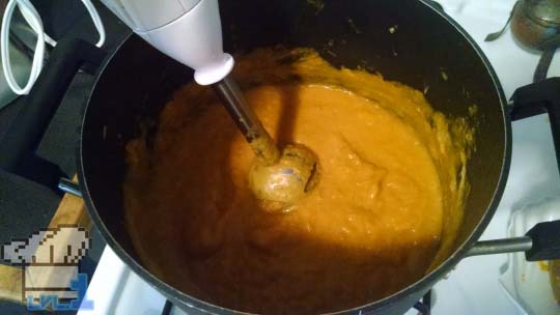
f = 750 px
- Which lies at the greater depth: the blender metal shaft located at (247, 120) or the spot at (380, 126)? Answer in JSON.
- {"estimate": "spot at (380, 126)"}
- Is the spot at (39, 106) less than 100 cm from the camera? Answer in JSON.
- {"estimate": true}
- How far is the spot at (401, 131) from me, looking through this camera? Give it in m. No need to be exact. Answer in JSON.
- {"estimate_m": 0.98}
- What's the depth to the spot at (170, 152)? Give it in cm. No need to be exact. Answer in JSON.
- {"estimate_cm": 94}
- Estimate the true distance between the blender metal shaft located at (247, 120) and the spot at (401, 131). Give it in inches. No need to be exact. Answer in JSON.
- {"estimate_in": 11}
